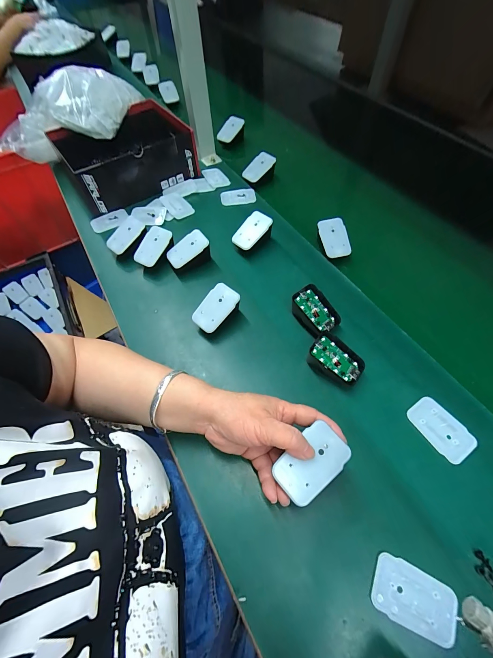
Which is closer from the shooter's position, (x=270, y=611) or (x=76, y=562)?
(x=76, y=562)

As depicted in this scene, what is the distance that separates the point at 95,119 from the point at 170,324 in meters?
0.428

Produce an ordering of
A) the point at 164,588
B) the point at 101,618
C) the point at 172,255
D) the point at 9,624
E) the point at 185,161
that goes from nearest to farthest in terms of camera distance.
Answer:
the point at 9,624 → the point at 101,618 → the point at 164,588 → the point at 172,255 → the point at 185,161

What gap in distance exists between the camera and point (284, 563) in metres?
0.276

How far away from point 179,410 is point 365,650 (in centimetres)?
26.4

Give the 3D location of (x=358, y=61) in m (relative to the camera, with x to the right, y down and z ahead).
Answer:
(0.346, -0.827, 0.870)

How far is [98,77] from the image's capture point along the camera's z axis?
570 mm

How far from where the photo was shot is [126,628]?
0.601 feet

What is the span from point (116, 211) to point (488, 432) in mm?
673

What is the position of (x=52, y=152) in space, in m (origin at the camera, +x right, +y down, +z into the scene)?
(-0.407, -0.370, 0.589)

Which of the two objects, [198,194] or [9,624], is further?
[198,194]

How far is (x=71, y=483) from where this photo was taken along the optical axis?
0.191m

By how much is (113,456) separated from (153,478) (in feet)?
0.147

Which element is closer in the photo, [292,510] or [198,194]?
[292,510]

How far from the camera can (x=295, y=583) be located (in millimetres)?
268

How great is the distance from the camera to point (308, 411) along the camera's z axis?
282 millimetres

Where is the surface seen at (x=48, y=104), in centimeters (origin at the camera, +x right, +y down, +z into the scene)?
(-37.1, -42.0, 52.7)

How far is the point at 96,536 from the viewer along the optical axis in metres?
0.191

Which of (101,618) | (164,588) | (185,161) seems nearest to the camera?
(101,618)

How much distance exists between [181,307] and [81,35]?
3.517 feet

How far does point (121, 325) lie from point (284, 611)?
1.260ft

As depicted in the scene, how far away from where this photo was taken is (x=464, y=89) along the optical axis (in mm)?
595

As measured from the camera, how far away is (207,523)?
0.971ft
